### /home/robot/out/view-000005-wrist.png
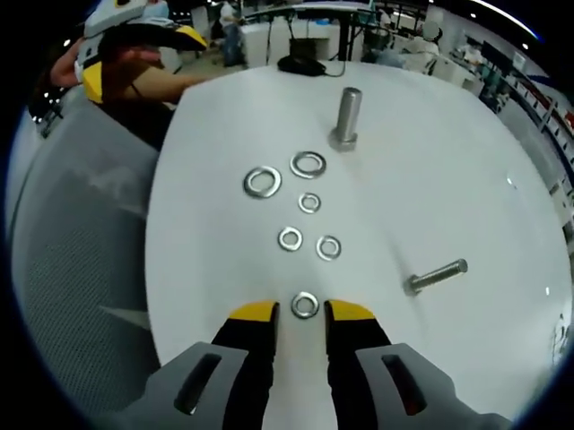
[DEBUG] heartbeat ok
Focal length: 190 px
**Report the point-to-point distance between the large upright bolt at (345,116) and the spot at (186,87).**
528 mm.

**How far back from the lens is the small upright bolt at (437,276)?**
90 mm.

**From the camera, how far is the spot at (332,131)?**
210 mm.

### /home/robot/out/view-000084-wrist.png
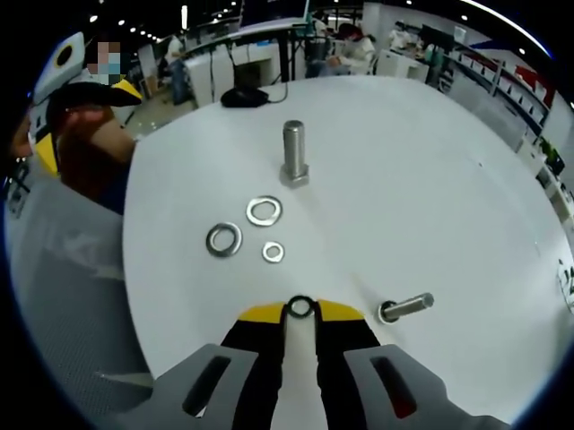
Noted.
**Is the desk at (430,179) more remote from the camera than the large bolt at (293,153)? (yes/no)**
Yes.

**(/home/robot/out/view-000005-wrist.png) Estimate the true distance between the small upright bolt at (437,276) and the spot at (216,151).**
239 mm.

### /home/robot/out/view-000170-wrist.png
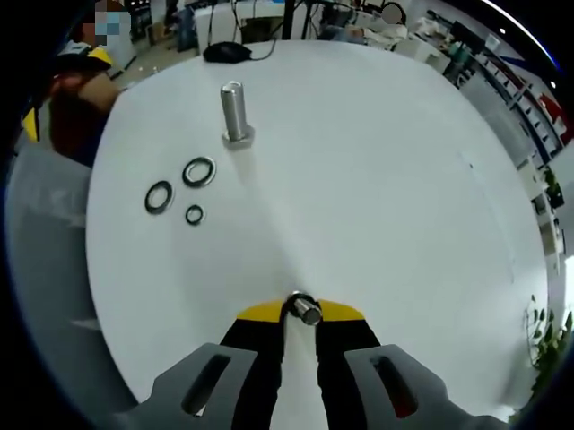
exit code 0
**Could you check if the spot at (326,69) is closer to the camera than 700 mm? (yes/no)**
Yes.

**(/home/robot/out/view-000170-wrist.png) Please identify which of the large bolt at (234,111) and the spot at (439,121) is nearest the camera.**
The large bolt at (234,111).

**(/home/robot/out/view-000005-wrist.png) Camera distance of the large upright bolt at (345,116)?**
161 mm.

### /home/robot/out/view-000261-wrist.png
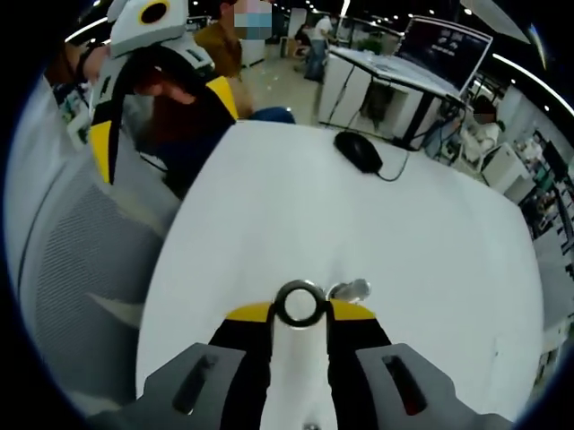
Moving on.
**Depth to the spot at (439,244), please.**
249 mm.

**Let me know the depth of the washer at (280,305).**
126 mm.

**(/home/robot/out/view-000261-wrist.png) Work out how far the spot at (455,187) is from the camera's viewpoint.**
340 mm.

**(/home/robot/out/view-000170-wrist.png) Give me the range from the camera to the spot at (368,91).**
253 mm.

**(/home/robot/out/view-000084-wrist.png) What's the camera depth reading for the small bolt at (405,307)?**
96 mm.

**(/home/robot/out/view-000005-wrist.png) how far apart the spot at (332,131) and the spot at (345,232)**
132 mm.

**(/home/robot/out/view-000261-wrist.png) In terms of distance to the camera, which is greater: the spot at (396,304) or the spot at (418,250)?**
The spot at (418,250).

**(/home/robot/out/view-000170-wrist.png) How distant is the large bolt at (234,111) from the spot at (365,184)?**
141 mm.

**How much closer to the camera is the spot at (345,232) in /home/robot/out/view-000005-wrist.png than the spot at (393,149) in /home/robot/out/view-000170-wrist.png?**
56 mm.

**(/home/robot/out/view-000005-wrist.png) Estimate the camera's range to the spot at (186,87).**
399 mm.

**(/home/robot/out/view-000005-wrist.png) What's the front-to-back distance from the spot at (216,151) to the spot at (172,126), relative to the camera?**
42 mm.

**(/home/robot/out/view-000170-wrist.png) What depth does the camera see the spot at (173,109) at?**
198 mm.

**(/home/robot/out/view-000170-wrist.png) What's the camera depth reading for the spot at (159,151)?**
171 mm.

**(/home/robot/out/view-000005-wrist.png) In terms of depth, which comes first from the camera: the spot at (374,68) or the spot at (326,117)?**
The spot at (326,117).

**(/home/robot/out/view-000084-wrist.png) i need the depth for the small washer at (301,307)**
134 mm.

